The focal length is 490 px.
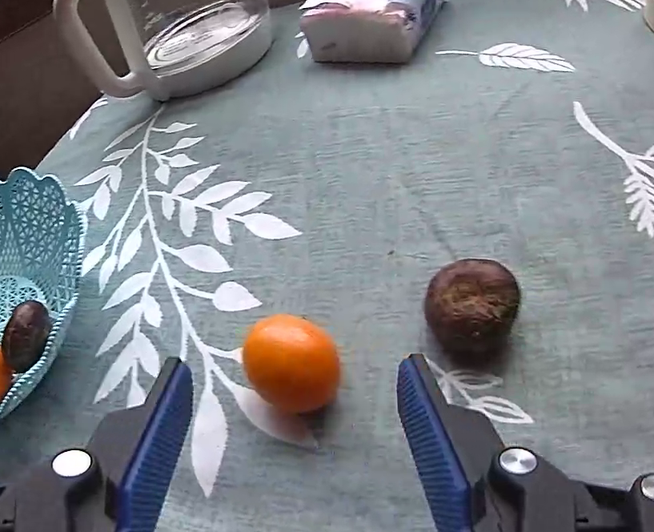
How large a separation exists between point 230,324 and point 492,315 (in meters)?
0.13

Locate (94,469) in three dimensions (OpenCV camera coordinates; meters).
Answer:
(-0.039, 0.036, 0.073)

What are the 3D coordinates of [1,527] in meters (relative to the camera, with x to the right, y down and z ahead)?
(-0.053, 0.045, 0.061)

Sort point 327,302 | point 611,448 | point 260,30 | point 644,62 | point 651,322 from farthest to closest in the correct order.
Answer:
point 260,30, point 644,62, point 327,302, point 651,322, point 611,448

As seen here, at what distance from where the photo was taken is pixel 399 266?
0.787 feet

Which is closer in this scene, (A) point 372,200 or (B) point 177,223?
(A) point 372,200

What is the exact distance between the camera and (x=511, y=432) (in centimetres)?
17.3

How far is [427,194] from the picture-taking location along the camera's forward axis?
0.864ft

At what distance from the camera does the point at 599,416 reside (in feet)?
0.54

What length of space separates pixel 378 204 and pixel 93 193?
0.23 metres

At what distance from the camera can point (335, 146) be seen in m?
0.31

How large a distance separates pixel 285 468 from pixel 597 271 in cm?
16.2

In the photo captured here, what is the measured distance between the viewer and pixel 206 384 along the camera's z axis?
225 millimetres

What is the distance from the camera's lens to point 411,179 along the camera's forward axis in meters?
0.28

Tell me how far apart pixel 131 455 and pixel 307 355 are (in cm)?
11.0

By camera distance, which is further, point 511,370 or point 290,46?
point 290,46

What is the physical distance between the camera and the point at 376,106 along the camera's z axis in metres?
0.33

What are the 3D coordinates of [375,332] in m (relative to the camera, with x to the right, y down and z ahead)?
(0.022, 0.030, 0.220)

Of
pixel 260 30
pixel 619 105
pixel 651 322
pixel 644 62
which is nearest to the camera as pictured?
pixel 651 322

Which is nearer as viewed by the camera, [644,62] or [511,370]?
[511,370]

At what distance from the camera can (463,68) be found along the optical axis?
33.2 cm

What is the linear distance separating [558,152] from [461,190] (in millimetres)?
64

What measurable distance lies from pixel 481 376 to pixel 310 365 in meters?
0.07
